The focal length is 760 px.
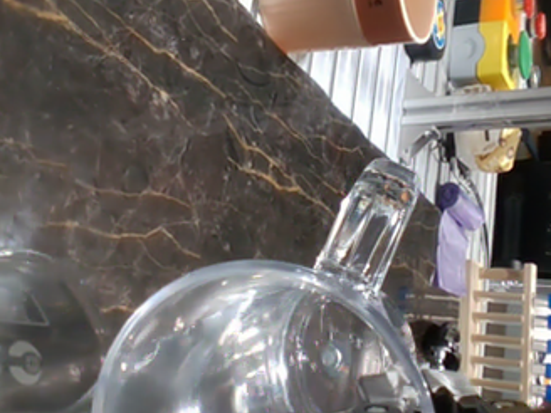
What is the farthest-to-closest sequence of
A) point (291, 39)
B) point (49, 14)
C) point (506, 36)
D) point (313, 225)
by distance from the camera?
1. point (506, 36)
2. point (313, 225)
3. point (291, 39)
4. point (49, 14)

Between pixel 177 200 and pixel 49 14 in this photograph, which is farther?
pixel 177 200

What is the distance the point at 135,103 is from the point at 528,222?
311.0 centimetres

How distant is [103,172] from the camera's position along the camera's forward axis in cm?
39.0

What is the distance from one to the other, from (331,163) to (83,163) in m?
0.298

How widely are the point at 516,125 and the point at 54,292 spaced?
54.4 cm

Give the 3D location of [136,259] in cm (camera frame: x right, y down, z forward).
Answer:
(-7.5, 2.9, 41.2)

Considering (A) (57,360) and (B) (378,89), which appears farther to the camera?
(B) (378,89)

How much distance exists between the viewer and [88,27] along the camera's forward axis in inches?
15.03

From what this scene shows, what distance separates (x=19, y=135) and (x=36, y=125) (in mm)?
12

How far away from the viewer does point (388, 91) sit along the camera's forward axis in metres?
0.767

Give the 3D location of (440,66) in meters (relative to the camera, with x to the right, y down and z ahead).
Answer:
(0.201, -0.171, 0.929)

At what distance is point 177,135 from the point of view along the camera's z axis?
44.6cm

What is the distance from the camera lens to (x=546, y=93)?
73.4 centimetres

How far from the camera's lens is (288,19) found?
53.6 cm

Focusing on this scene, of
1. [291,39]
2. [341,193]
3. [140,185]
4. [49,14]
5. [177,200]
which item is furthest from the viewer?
[341,193]

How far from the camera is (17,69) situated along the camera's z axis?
1.121 feet

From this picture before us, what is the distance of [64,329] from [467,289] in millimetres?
749

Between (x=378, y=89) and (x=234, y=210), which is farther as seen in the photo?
(x=378, y=89)

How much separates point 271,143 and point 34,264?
236 mm

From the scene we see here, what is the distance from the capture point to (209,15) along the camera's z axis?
47.5cm

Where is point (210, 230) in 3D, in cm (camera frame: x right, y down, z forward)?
(-4.1, 1.5, 47.7)

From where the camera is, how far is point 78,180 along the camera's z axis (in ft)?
1.226
